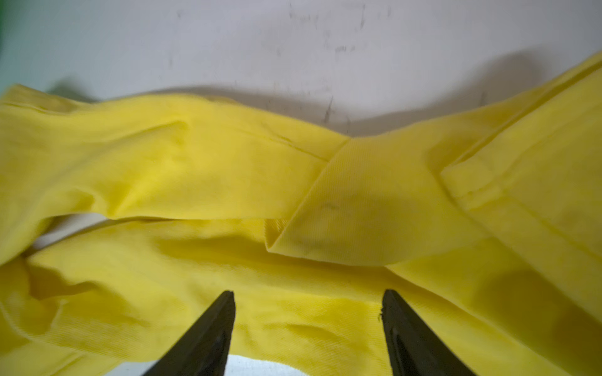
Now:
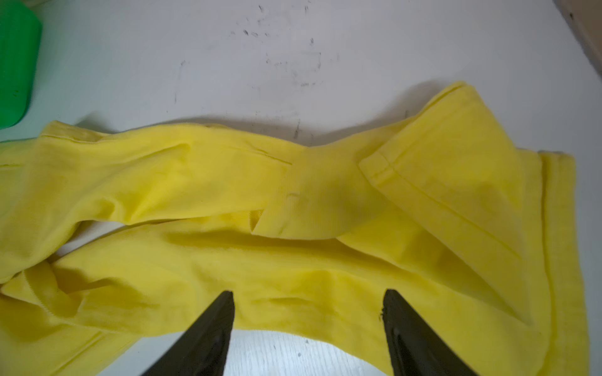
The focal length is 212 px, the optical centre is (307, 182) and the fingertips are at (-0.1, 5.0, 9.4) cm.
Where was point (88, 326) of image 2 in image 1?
[62, 347]
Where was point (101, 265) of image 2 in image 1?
[82, 268]
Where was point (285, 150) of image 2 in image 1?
[318, 139]
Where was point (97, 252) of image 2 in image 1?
[75, 254]
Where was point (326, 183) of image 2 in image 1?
[376, 191]
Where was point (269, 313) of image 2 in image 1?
[286, 344]
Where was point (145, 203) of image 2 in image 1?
[132, 195]
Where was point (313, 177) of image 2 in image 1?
[358, 180]
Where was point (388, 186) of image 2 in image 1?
[490, 211]
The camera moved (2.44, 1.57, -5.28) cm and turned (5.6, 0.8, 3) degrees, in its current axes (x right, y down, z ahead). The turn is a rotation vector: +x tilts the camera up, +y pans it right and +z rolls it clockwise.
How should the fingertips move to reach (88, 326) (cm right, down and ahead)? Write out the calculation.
Match in image 1: (62, 347)
Lens distortion: small
Corrected for the turn = (62, 347) rotated by (-5.6, -0.8, -3) degrees = (42, 401)
Shift in y = 401 - 326 = 75 px
Pixels from centre = 401 - 182 = 219 px
Depth = (focal length × move down - pixels from centre × move ahead) / shift = (212 × 1.57 - 219 × (-5.28)) / 75 = (332.84 - (-1156.32)) / 75 = 1489.16 / 75 = 19.9 cm
Right of the camera ≈ -20.7 cm
Down from the camera ≈ 12.7 cm
From the fingertips = (right, down, depth) - fingertips = (-20.7, 12.7, 19.9) - (-0.1, 5.0, 9.4) = (-20.6, 7.7, 10.5) cm
If I closed now, would that point be between the fingertips? no
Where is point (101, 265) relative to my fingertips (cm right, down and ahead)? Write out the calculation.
Match in image 1: (82, 268)
Lens distortion: small
Corrected for the turn = (82, 268) rotated by (-5.6, -0.8, -3) degrees = (70, 308)
Shift in y = 308 - 265 = 43 px
Pixels from centre = 308 - 182 = 126 px
Depth = (focal length × move down - pixels from centre × move ahead) / shift = (212 × 1.57 - 126 × (-5.28)) / 43 = (332.84 - (-665.28)) / 43 = 998.12 / 43 = 23.2 cm
Right of the camera ≈ -22.8 cm
Down from the camera ≈ 8.6 cm
From the fingertips = (right, down, depth) - fingertips = (-22.8, 8.6, 23.2) - (-0.1, 5.0, 9.4) = (-22.7, 3.6, 13.8) cm
If I closed now, would that point be between the fingertips? no
